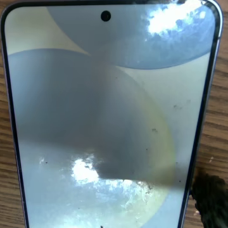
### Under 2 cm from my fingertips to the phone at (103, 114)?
No.

